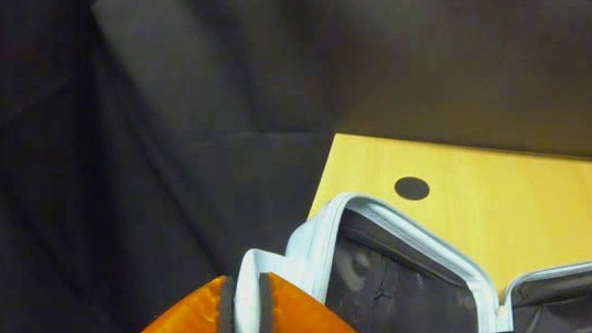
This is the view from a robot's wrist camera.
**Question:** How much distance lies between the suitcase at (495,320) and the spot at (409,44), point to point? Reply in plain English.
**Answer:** It comes to 42.2cm.

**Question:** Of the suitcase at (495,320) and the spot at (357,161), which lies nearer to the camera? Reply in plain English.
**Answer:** The suitcase at (495,320), it seems.

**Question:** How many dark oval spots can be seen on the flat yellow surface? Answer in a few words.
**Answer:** One dark spot

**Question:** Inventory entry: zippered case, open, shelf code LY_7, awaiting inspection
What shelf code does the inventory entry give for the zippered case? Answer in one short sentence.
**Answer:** The shelf code is LY_7.

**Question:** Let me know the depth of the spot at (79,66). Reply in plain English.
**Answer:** The depth is 43.5cm.

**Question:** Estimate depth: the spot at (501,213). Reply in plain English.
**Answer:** I'd estimate 46.4cm.

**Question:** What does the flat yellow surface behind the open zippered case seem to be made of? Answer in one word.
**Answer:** Wood

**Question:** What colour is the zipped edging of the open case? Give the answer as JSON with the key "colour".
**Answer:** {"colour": "light blue"}

